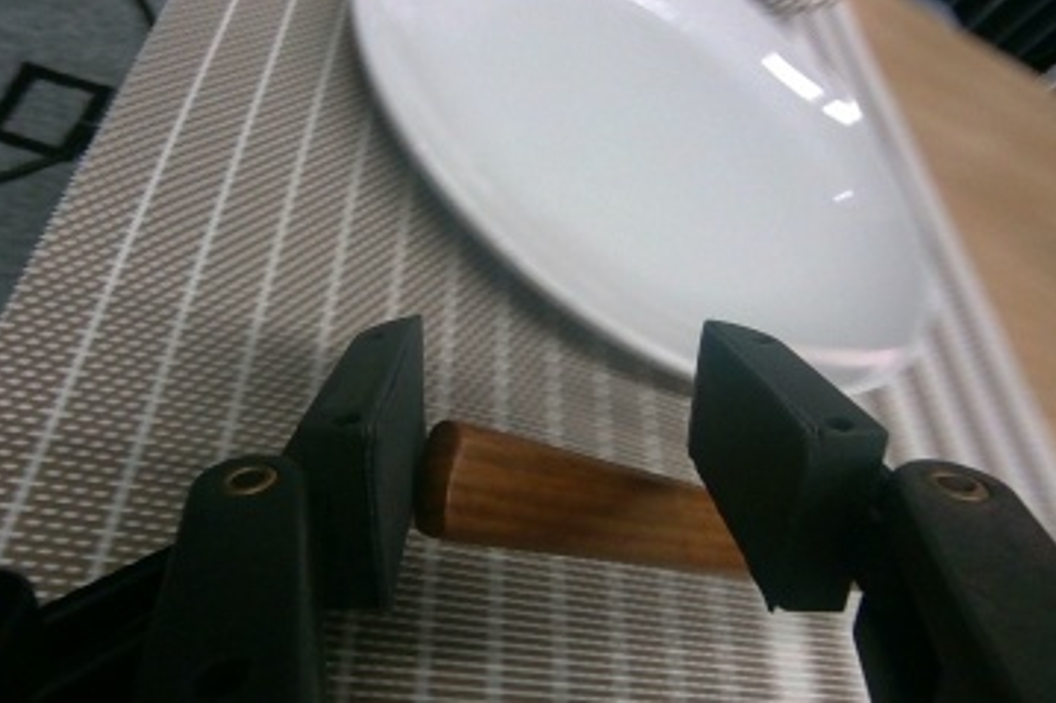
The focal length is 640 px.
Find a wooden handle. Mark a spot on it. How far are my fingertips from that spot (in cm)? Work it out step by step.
Where the fingertips would meet: at (557, 392), depth ≈ 11.4 cm
Wooden handle: at (513, 492), depth ≈ 9.2 cm
Ahead = object depth - fingertip depth = 9.2 - 11.4 = -2.2 cm
Right of the fingertips ≈ -0.8 cm
Down from the fingertips ≈ 1.3 cm
Distance = sqrt(ahead^2 + right^2 + down^2) = sqrt((-2.2)^2 + (-0.8)^2 + 1.3^2) = 2.7 cm
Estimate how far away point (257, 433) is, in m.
0.112
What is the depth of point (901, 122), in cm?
31.9
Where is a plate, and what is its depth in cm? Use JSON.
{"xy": [639, 139], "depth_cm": 20.4}
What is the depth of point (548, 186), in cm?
17.4
